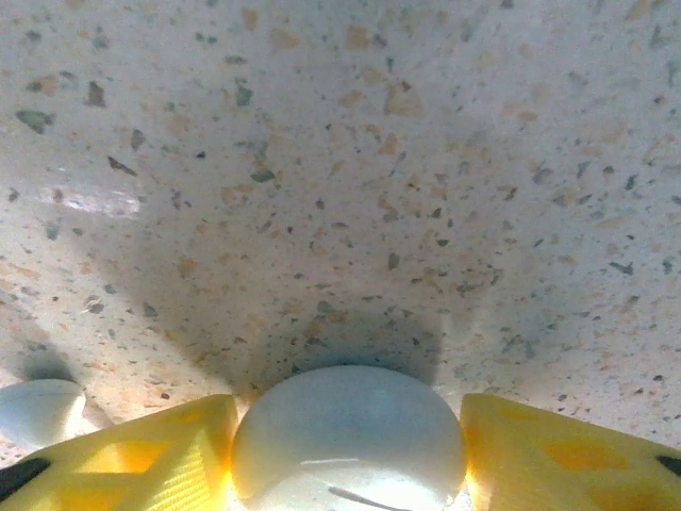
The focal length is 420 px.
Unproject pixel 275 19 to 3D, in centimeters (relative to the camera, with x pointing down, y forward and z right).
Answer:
(-2.9, 5.1, -0.8)

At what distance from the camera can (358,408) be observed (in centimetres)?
7.5

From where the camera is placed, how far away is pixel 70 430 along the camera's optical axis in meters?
0.086

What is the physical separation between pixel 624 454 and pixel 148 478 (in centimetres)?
7.1

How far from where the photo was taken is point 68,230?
0.220 ft

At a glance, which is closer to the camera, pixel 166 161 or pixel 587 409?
pixel 166 161

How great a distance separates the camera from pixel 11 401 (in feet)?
0.266

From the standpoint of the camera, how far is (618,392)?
9.6 centimetres

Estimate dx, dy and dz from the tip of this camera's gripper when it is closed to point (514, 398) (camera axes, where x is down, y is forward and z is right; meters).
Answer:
(-0.002, 0.003, 0.039)

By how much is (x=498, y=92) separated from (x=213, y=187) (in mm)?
43

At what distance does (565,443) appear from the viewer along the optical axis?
0.230 ft

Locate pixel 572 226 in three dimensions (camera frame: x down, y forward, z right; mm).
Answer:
(-6, 69, 39)

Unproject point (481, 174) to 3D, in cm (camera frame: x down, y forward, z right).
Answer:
(-1.3, 6.3, 2.1)

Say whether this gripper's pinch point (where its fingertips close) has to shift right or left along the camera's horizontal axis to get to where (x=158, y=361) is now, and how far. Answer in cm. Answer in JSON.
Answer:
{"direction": "left", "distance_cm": 3.9}

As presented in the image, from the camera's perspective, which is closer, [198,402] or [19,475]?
[19,475]

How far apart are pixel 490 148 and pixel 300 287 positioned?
39mm

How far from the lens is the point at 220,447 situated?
8.1 centimetres

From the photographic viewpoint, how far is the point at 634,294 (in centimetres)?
7.8

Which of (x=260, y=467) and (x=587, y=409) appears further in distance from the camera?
(x=587, y=409)

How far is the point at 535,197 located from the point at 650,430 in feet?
0.268

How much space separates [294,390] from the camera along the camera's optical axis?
8.0cm

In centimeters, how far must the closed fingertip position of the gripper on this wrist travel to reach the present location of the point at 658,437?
8.3

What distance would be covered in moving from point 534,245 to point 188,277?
0.060 m

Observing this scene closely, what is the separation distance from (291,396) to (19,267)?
0.173 feet
